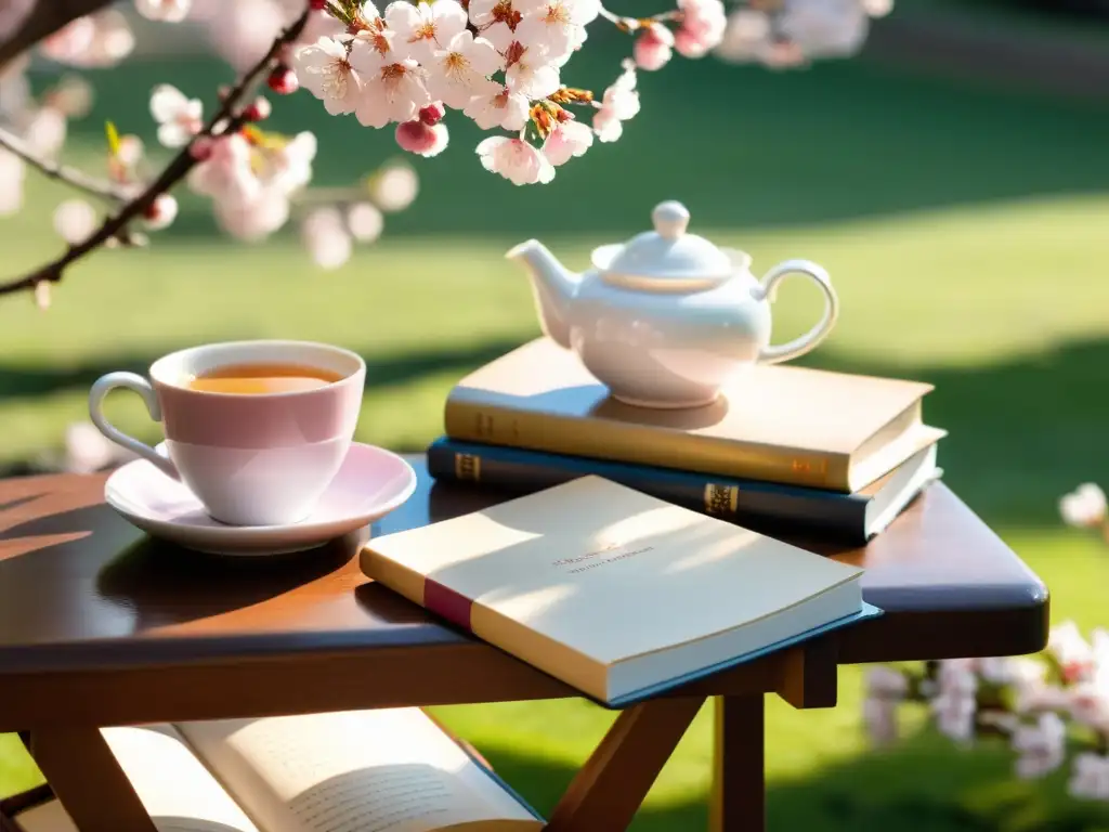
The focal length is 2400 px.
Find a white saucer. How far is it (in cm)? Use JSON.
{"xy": [204, 534], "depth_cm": 107.0}
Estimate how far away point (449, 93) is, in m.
1.014
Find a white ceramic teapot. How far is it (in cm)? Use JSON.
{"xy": [666, 313], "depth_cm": 117.4}
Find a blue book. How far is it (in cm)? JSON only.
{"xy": [697, 486], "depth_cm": 115.4}
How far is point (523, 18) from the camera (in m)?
1.004
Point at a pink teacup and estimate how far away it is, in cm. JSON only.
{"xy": [246, 429], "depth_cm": 106.7}
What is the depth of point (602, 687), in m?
0.963
